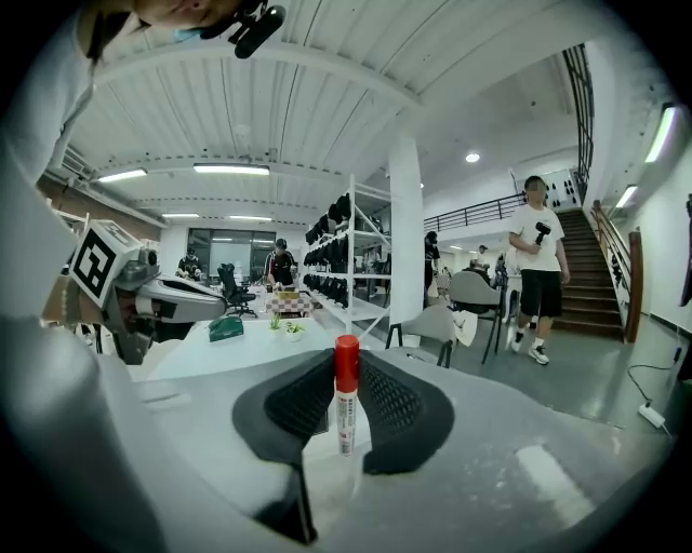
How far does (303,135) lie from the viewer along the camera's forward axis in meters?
1.75

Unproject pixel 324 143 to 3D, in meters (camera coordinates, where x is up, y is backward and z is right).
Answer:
(1.762, -1.906, -0.292)

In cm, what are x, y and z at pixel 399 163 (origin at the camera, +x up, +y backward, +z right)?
(108.3, -143.4, 53.7)

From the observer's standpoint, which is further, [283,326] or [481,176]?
[481,176]

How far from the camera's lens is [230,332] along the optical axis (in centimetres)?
57.8

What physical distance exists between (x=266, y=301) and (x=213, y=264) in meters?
3.69

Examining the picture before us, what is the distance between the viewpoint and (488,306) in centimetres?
110.1

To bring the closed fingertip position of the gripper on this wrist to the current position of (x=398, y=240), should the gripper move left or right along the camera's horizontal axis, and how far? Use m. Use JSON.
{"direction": "right", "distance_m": 0.496}

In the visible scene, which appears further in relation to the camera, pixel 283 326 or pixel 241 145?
pixel 241 145

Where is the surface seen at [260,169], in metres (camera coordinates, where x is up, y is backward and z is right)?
(1.431, -1.921, -1.207)

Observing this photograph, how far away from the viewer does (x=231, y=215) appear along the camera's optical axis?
13.025 feet

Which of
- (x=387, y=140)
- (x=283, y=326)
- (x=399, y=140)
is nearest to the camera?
(x=283, y=326)

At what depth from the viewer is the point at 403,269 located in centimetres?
143.1

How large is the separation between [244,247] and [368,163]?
13.675 ft

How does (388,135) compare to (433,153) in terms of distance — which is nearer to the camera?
(388,135)

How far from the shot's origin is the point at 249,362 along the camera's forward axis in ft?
1.44

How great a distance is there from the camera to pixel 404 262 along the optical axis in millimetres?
1429

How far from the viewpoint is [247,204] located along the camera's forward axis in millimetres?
3744

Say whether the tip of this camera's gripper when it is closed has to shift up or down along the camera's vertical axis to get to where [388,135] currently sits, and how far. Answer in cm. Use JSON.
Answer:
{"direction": "up", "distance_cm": 164.8}

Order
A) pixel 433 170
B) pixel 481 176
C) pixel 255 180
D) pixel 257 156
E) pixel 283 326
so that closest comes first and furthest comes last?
pixel 283 326, pixel 257 156, pixel 255 180, pixel 481 176, pixel 433 170

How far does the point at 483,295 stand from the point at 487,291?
43mm

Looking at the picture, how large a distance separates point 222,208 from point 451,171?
25.208ft

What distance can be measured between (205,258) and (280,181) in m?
3.54

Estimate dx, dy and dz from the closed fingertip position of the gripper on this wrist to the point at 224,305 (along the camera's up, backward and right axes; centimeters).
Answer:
(0.8, -7.9, -15.4)

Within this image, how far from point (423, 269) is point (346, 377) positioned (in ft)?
5.06

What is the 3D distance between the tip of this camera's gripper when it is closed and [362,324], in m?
2.52

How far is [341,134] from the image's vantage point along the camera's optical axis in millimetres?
1749
